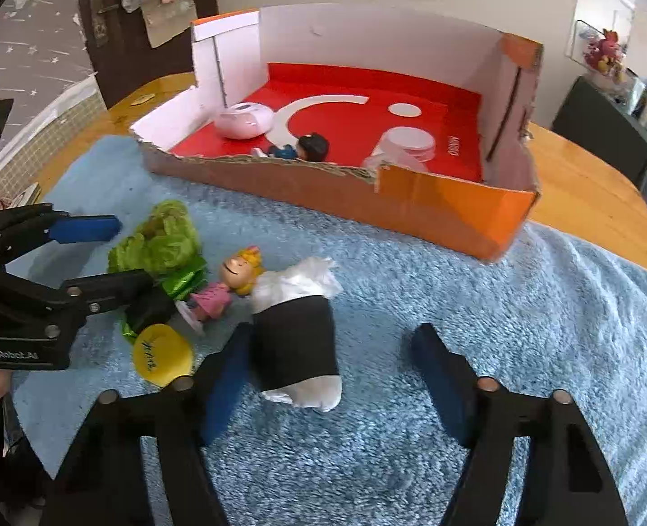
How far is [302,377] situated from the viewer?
0.300 ft

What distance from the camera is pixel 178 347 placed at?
100 mm

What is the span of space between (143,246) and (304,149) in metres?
0.113

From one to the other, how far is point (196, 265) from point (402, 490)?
0.132m

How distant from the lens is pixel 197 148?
0.195 meters

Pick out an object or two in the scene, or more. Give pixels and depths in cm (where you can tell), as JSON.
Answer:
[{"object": "towel", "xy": [516, 329], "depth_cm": 10.6}, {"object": "roll", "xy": [295, 334], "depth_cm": 9.7}, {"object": "box", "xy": [426, 203]}, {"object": "doll", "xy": [232, 284], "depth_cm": 11.9}]

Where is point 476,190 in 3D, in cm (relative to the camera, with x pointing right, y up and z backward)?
(6.1, 2.9, -9.6)

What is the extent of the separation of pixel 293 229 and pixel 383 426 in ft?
0.337

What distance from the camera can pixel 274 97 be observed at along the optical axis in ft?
0.780

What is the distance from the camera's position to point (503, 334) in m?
0.107

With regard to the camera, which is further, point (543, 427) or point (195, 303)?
point (195, 303)

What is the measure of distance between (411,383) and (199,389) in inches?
3.15

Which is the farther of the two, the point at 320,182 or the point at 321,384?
the point at 320,182

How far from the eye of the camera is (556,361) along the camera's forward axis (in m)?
0.089

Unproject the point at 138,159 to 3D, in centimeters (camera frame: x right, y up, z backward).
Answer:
(-16.8, 9.2, -19.8)

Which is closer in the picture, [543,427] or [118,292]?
[543,427]

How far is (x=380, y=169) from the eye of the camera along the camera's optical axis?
0.108 m

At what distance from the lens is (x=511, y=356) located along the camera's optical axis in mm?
100
